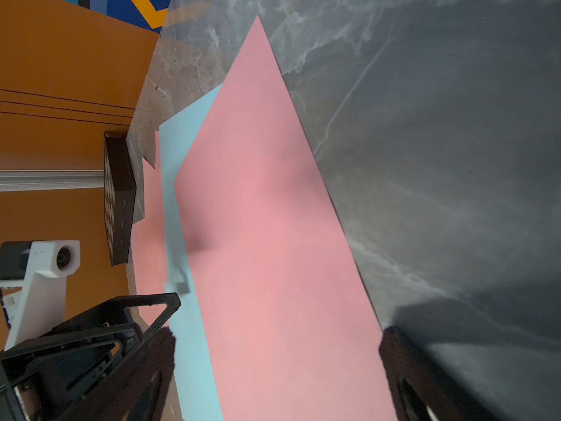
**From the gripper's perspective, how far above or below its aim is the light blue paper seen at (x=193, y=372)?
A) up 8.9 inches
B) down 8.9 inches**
B) down 8.9 inches

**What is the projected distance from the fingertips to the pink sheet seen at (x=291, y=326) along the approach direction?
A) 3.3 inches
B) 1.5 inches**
B) 1.5 inches

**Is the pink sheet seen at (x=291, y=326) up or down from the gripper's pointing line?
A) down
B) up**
A) down

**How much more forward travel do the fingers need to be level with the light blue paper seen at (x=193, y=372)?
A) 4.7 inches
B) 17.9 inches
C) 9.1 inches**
A) 4.7 inches

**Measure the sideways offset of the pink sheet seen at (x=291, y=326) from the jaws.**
right 0.3 inches

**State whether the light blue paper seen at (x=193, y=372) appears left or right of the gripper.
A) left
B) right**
A) left

